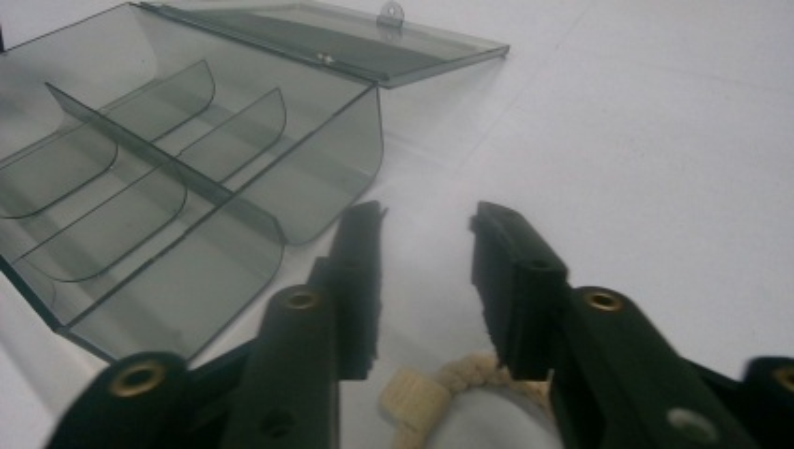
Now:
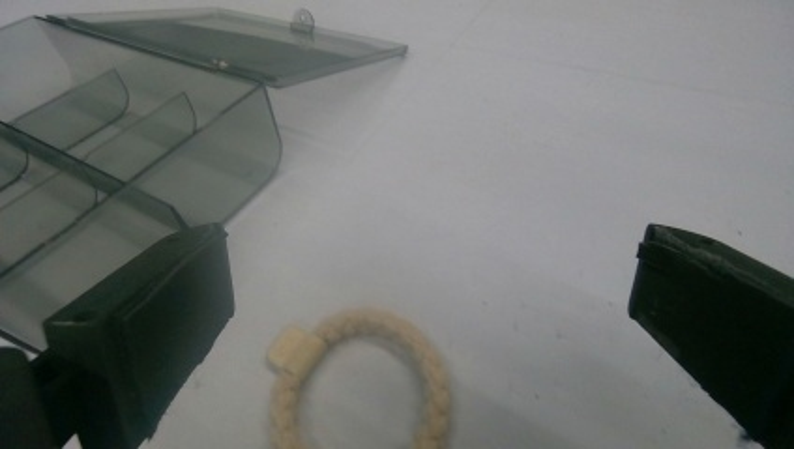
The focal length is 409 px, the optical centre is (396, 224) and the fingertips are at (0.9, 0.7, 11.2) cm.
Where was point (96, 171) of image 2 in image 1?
[195, 173]
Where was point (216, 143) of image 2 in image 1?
[320, 149]
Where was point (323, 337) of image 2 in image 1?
[446, 386]
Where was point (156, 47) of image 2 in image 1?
[255, 38]
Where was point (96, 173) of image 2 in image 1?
[195, 175]
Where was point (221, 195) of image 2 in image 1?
[320, 206]
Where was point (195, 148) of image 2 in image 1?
[301, 155]
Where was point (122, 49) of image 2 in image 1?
[214, 39]
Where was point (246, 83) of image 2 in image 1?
[356, 82]
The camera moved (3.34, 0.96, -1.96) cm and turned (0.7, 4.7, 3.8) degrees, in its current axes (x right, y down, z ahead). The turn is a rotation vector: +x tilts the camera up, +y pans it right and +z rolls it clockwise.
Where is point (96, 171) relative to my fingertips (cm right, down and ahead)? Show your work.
Match in image 1: (195, 173)
Lens distortion: small
Corrected for the turn = (195, 173) rotated by (-0.7, -4.7, -3.8) degrees = (149, 191)
Shift in x = 149 - 96 = 53 px
Pixels from centre = 149 - 396 = -247 px
Depth = (focal length * move right - pixels from centre * move ahead) / shift = (409 * 3.34 - (-247) * (-1.96)) / 53 = (1366.06 - 484.12) / 53 = 881.94 / 53 = 16.6 cm
Right of the camera ≈ -12.3 cm
Down from the camera ≈ -2.2 cm
Offset = (right, down, depth) - fingertips = (-12.3, -2.2, 16.6) - (0.9, 0.7, 11.2) = (-13.2, -2.9, 5.4) cm
Between the fingers? no
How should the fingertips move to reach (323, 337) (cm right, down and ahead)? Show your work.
Match in image 1: (446, 386)
Lens distortion: small
Corrected for the turn = (446, 386) rotated by (-0.7, -4.7, -3.8) degrees = (423, 388)
Shift in x = 423 - 323 = 100 px
Pixels from centre = 423 - 396 = 27 px
Depth = (focal length * move right - pixels from centre * move ahead) / shift = (409 * 3.34 - 27 * (-1.96)) / 100 = (1366.06 - (-52.92)) / 100 = 1418.98 / 100 = 14.2 cm
Right of the camera = (x - centre x) * depth / focal length = (323 - 396) * 14.2 / 409 = -2.5 cm
Down from the camera = (y - centre y) * depth / focal length = (337 - 224) * 14.2 / 409 = 3.9 cm
Offset = (right, down, depth) - fingertips = (-2.5, 3.9, 14.2) - (0.9, 0.7, 11.2) = (-3.4, 3.2, 3.0) cm
Between the fingers? no
